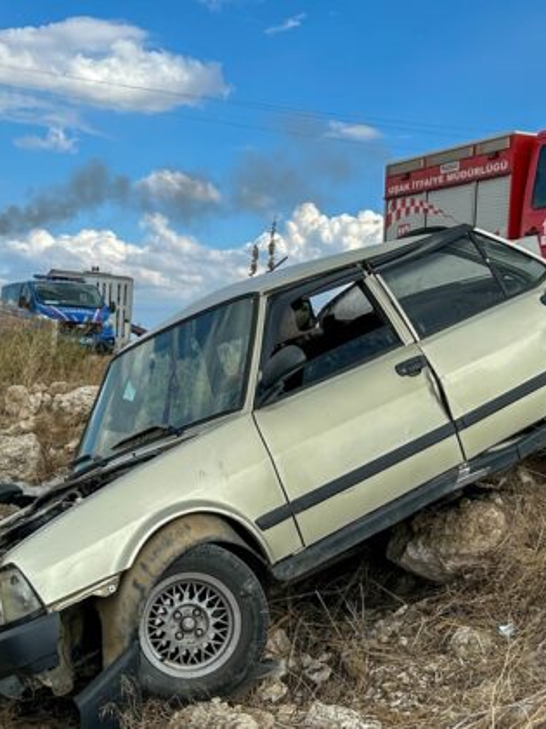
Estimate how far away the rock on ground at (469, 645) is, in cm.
463.3
